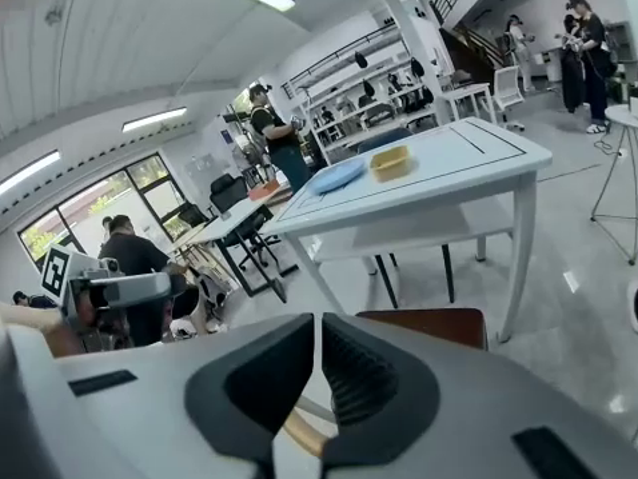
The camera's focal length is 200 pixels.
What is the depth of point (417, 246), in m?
0.562
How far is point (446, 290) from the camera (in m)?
0.936
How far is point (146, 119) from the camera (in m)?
2.251
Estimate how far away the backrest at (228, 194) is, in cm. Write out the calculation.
Actual size ≈ 49.1 cm
Endpoints: (214, 206), (245, 182)
Size in pixels = √((245 − 214)² + (206 − 182)²) = 39 px
Depth = focal length × actual size / size in pixels = 200 × 49.1 / 39 = 251.8 cm
